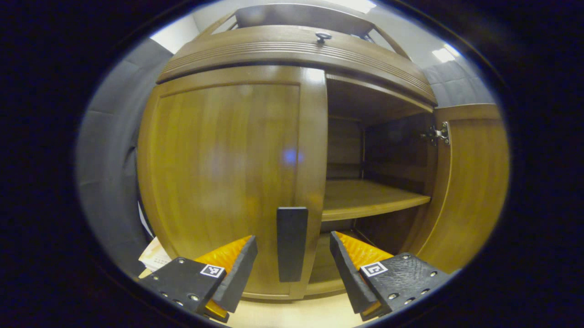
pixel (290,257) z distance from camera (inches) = 5.6
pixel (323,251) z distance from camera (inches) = 17.4
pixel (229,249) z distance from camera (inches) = 4.1
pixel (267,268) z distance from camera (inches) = 6.9
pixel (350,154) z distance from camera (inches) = 21.5
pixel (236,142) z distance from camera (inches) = 6.1
